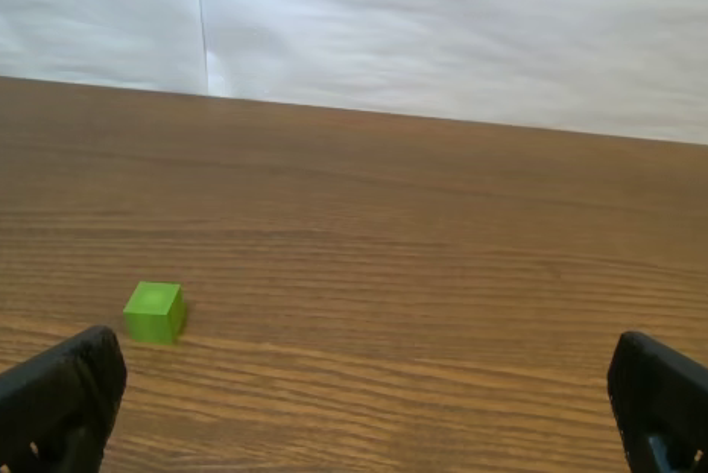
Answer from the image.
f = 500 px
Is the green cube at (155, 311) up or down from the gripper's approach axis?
down

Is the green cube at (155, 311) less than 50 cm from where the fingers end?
yes

